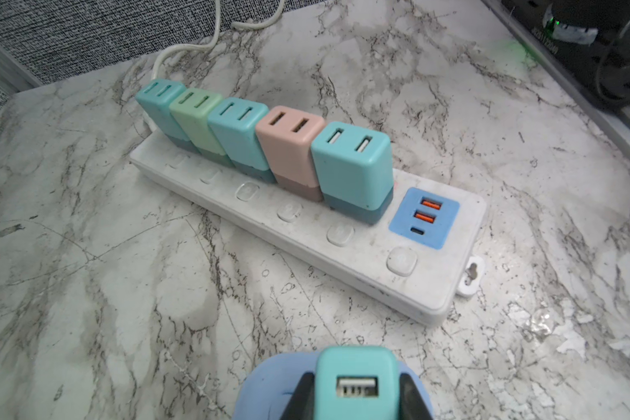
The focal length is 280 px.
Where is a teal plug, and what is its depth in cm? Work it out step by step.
Pixel: (357, 393)
Opposite edges: (314, 410), (399, 410)
Size in the image = 399 − 314 = 85 px
Physical size ≈ 2.2 cm
Depth = focal length × physical size ÷ size in the image = 280 × 2.2 ÷ 85 = 7.2 cm
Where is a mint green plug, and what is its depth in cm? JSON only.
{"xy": [190, 109], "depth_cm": 18.7}
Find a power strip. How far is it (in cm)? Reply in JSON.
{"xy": [410, 274], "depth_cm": 15.1}
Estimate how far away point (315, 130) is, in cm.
15.4
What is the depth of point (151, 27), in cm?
46.0
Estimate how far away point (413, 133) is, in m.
0.246
